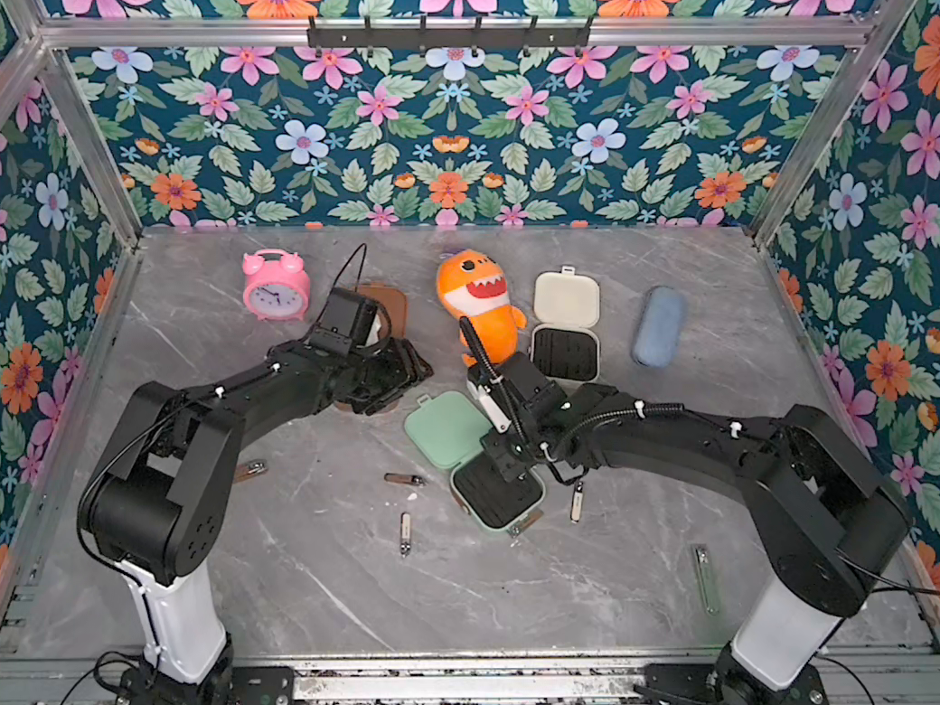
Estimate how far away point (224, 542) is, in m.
0.868
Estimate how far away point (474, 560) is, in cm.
86.2
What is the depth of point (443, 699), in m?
0.765
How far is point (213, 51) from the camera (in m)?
0.992
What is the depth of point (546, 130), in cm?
110.8
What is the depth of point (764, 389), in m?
1.021
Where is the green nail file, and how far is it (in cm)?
(705, 572), 83.7 cm
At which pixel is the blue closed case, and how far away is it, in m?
(662, 313), 1.088 m
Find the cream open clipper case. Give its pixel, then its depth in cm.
(566, 302), 111.3 cm
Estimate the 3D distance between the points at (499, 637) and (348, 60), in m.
0.822
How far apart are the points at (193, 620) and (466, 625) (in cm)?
35.8
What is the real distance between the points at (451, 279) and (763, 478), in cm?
61.2
